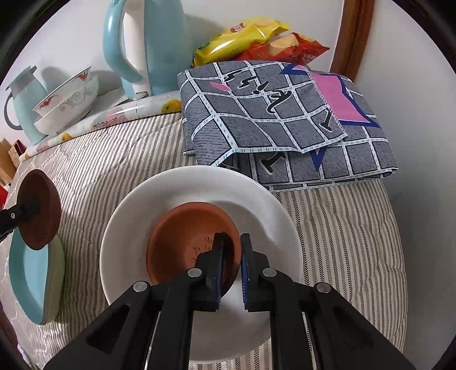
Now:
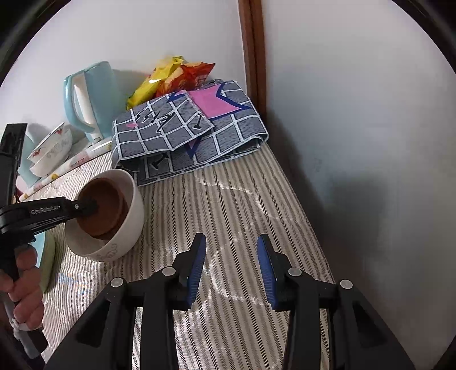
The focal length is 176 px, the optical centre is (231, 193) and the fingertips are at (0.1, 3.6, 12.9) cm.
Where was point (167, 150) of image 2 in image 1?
[295, 151]
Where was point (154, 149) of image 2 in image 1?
[283, 145]
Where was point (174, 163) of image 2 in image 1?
[293, 169]
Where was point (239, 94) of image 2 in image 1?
[364, 102]
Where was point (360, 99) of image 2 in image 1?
out of view
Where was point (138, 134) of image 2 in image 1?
[240, 106]
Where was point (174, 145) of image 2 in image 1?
[302, 144]
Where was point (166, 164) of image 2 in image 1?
[283, 168]
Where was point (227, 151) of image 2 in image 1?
[360, 176]
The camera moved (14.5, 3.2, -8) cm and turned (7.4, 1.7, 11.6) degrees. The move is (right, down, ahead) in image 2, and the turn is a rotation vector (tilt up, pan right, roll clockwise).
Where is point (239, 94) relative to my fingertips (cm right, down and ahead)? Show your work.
In image 1: (364, 102)
Lens distortion: too large to triangulate
Estimated depth ≈ 27.8 cm
Right of the camera ≈ 1.5 cm
Down from the camera ≈ -17.8 cm
Offset = (right, down, depth) − fingertips = (1.5, -17.8, 27.8) − (0.1, 3.6, 12.9) = (1.4, -21.4, 14.9) cm
If I closed now, would that point be between the fingertips? no
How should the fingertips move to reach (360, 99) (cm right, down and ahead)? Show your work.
In image 1: out of view, so can't triangulate
Estimated depth ≈ 16.5 cm
Right of the camera ≈ 17.6 cm
Down from the camera ≈ -12.9 cm
Offset = (right, down, depth) − fingertips = (17.6, -12.9, 16.5) − (0.1, 3.6, 12.9) = (17.5, -16.5, 3.6) cm
If I closed now, would that point be between the fingertips? no
